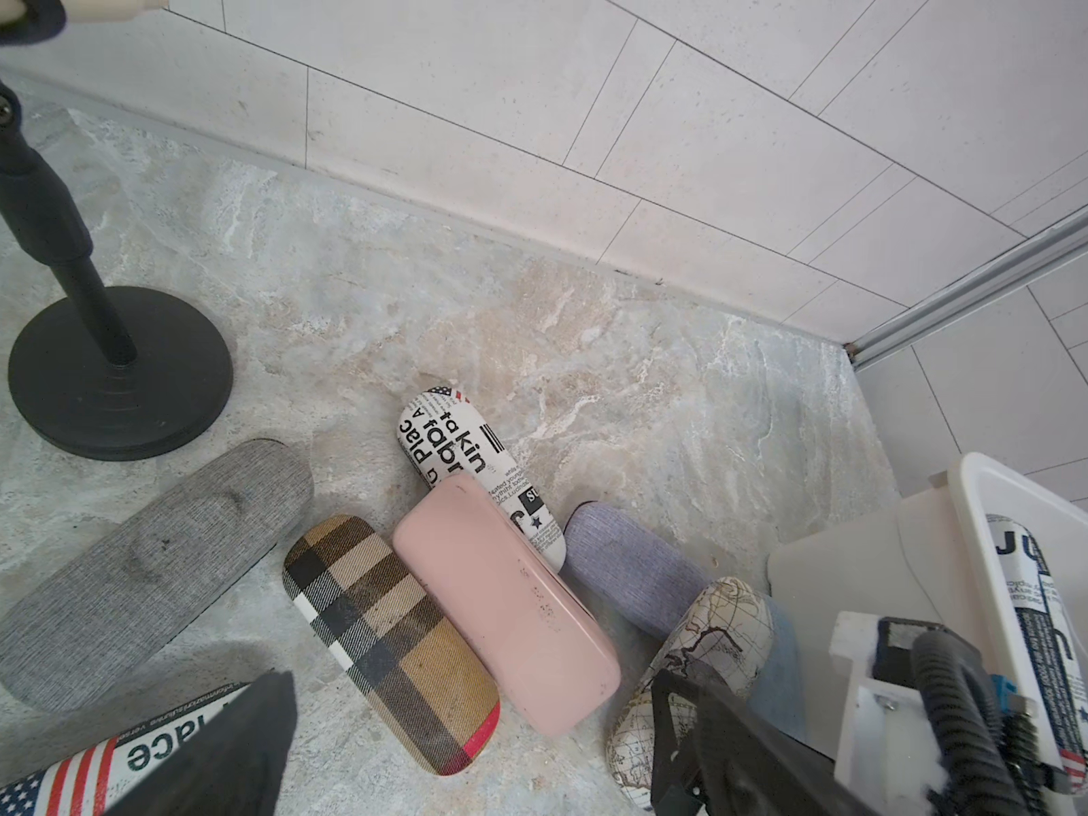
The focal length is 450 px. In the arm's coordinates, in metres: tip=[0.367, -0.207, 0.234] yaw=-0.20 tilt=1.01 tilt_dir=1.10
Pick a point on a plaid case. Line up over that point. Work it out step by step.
Plaid case: at (387, 636)
Where the gripper would land: (364, 685)
Error right in the image ≈ 0.010 m
Error up in the image ≈ 0.023 m
Image right, in the arm's axes = (cos(yaw), sin(yaw)) = (cos(-0.20), sin(-0.20)) = (0.980, -0.199)
Image up, in the arm's axes = (-sin(yaw), cos(yaw)) = (0.199, 0.980)
Move = error right × image right + error up × image up = 0.010 × (0.980, -0.199) + 0.023 × (0.199, 0.980) = (0.014, 0.021) m
Goal = tip + move = (0.367, -0.207) + (0.014, 0.021) = (0.381, -0.186) m
Distance to move = √(0.014² + 0.021²) = 0.025 m
Already lined up (within 0.02 m)? 0.025 ≥ 0.02, so no
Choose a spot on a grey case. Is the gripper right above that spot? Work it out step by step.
Grey case: at (147, 572)
Where the gripper would land: (364, 685)
Error right in the image ≈ -0.114 m
Error up in the image ≈ 0.048 m
Image right, in the arm's axes = (cos(yaw), sin(yaw)) = (cos(-0.20), sin(-0.20)) = (0.980, -0.199)
Image up, in the arm's axes = (-sin(yaw), cos(yaw)) = (0.199, 0.980)
Move = error right × image right + error up × image up = -0.114 × (0.980, -0.199) + 0.048 × (0.199, 0.980) = (-0.102, 0.070) m
Goal = tip + move = (0.367, -0.207) + (-0.102, 0.070) = (0.265, -0.137) m
Distance to move = √((-0.102)² + 0.070²) = 0.124 m
Lined up (within 0.02 m)? 0.124 ≥ 0.02, so no
